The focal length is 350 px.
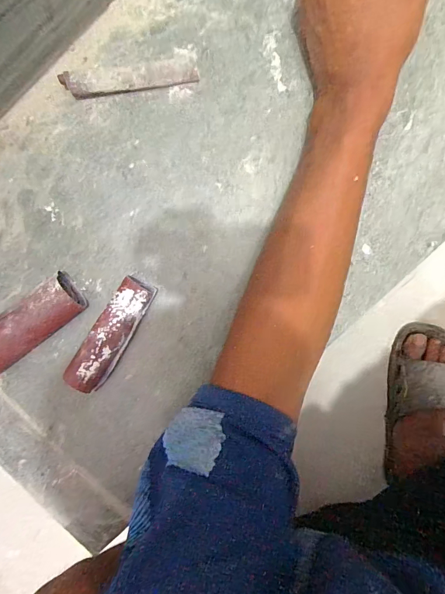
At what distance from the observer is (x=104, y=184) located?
0.953ft

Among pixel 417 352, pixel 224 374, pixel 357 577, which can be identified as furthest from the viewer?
pixel 417 352

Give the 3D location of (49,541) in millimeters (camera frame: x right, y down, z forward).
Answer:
(-310, 437, 594)

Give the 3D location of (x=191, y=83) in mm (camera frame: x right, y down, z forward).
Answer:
(-25, -167, 286)

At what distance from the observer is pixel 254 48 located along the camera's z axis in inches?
11.40

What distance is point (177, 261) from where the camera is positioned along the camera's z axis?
294mm

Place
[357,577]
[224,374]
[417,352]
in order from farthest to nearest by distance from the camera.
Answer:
[417,352] > [357,577] > [224,374]

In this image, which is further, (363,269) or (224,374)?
(363,269)

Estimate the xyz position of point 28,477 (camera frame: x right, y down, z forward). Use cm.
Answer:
(-17.2, 16.1, 29.7)

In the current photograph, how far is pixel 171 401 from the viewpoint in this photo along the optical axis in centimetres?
29.7

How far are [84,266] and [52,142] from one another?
102 millimetres

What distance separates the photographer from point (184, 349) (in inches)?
11.67

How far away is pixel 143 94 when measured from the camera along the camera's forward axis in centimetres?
28.4

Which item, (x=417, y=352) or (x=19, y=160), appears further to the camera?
(x=417, y=352)

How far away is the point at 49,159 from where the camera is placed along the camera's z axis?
287 mm

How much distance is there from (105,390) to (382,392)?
1.535 feet

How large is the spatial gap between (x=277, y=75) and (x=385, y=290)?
0.19 meters

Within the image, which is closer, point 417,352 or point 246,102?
point 246,102

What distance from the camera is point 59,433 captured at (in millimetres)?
297

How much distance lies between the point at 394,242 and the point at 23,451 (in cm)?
36.3

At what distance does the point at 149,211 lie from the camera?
0.956 ft

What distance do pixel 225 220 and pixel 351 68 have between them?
5.12 inches

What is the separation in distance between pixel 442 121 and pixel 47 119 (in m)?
0.32
